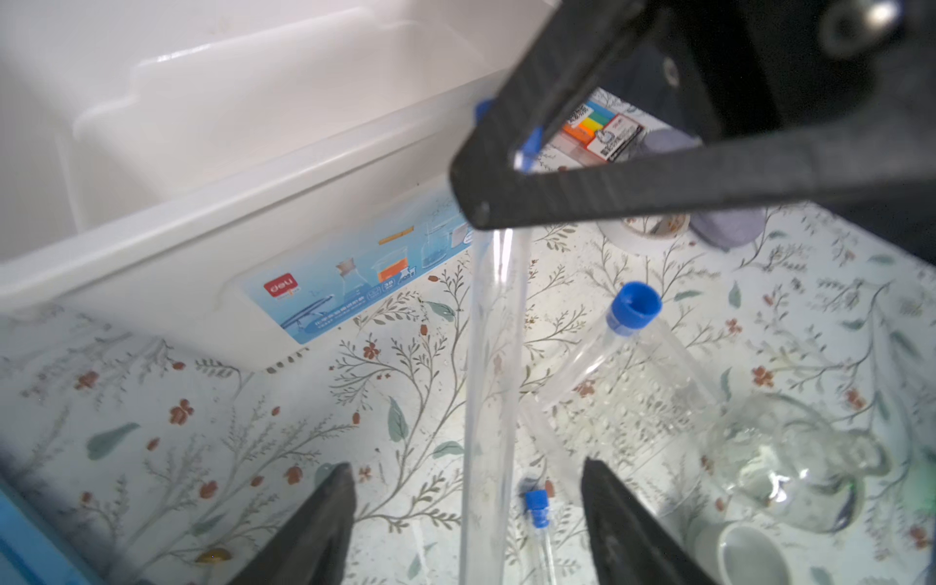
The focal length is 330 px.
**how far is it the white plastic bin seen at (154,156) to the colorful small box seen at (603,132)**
0.46m

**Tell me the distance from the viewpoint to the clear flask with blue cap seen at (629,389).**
It's roughly 0.28m from the lens.

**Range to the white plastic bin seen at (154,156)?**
The depth is 0.27m.

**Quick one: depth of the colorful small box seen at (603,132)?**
I'd estimate 0.41m.

